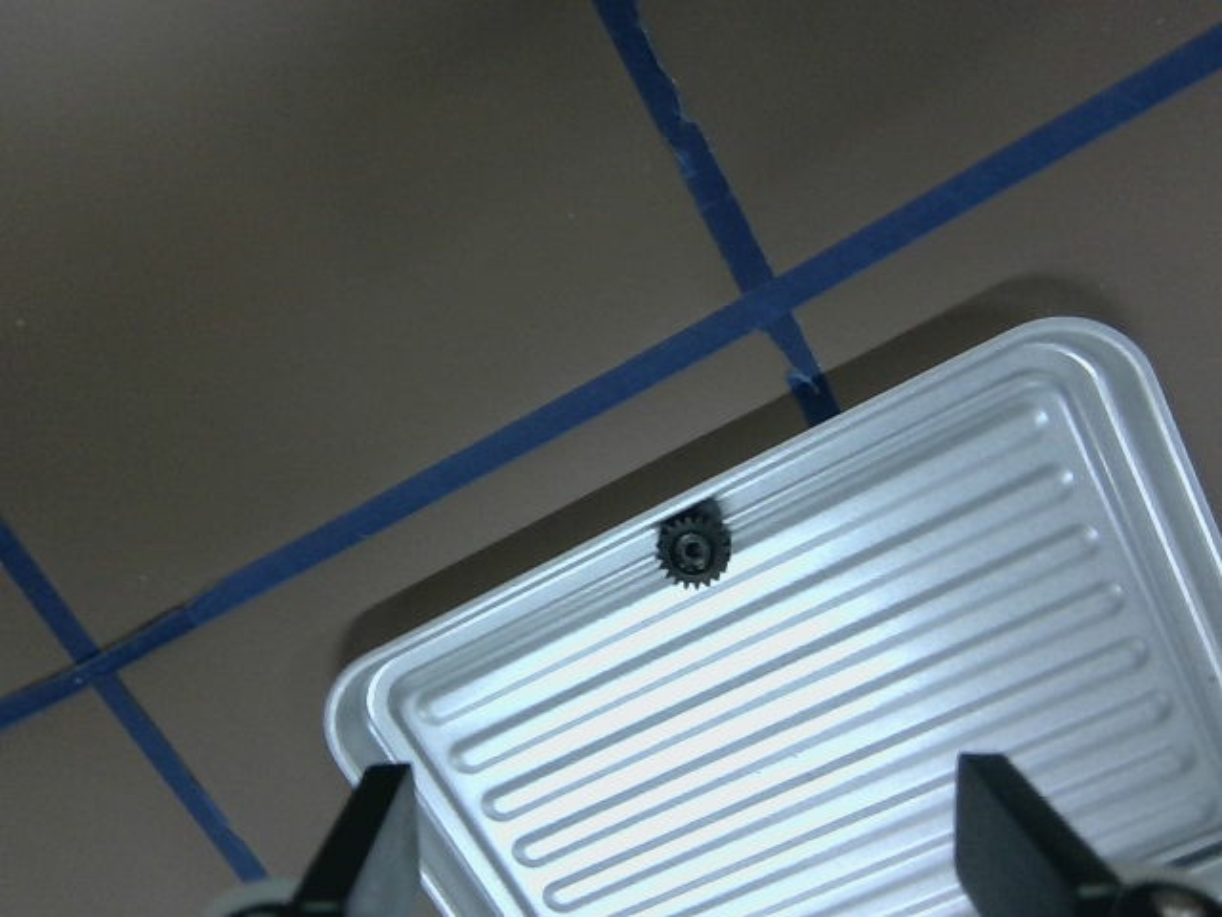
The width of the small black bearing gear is two centimetres.
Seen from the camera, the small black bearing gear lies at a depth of twenty-five centimetres.
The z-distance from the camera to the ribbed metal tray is twenty-six centimetres.
